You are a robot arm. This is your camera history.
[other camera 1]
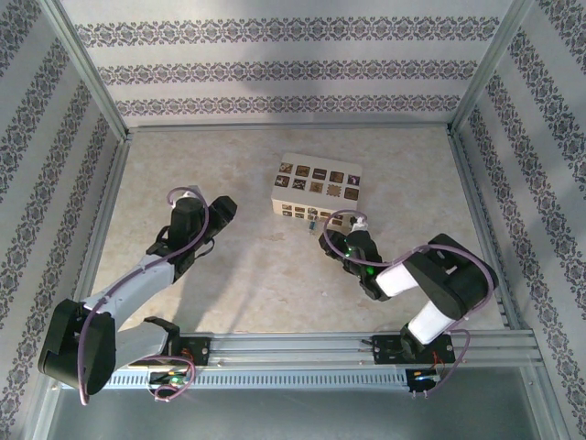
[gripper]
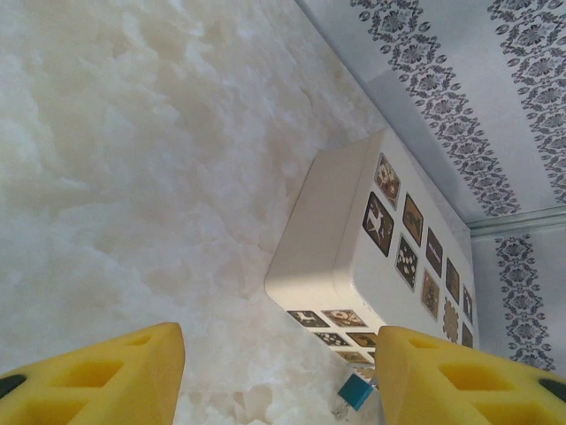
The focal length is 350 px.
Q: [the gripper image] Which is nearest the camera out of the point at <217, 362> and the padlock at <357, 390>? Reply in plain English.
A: That's the point at <217, 362>.
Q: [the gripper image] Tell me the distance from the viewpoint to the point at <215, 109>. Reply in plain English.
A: The depth is 11.2 inches.
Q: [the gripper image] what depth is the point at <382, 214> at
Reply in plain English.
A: Estimated at 10.9 inches.
